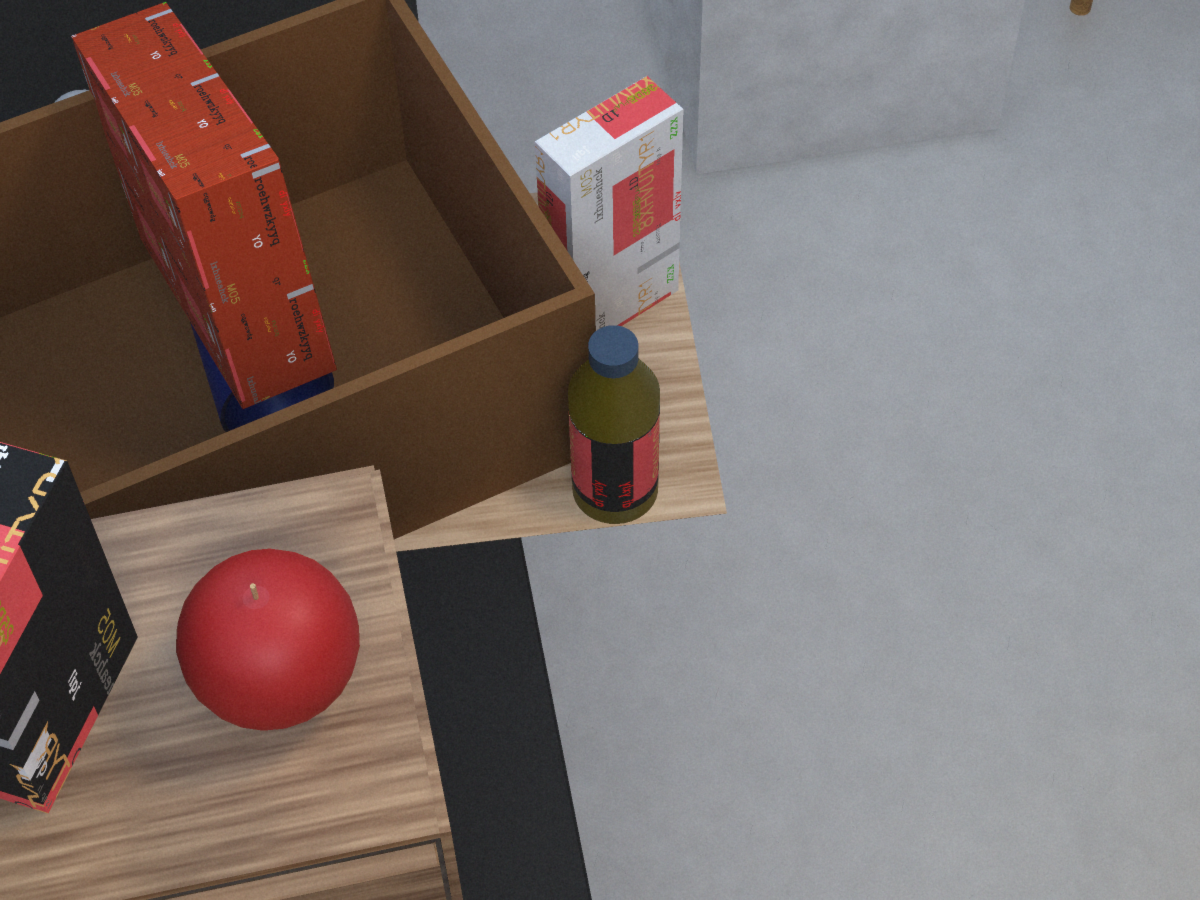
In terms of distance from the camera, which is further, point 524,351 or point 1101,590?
point 1101,590

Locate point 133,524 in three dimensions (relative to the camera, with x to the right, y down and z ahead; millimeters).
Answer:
(-231, 37, 1057)

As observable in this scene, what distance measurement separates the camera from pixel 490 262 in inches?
57.17

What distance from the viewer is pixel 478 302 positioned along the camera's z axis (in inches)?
58.62

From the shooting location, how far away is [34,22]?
184.5cm

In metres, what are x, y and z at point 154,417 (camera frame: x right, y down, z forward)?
(-0.300, -0.022, 1.438)

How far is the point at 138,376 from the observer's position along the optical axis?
145.7 centimetres

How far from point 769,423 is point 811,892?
0.572 m

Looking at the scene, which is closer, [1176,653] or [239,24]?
[239,24]

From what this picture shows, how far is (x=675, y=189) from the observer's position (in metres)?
1.401

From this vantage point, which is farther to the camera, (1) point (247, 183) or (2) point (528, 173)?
(2) point (528, 173)

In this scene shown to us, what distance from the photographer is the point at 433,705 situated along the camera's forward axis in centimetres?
131.9

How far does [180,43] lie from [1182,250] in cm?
159.9

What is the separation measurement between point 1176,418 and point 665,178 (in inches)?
49.29

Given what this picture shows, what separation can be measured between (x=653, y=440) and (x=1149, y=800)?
1.079m

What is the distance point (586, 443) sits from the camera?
1.322 metres

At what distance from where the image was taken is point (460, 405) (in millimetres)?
1304
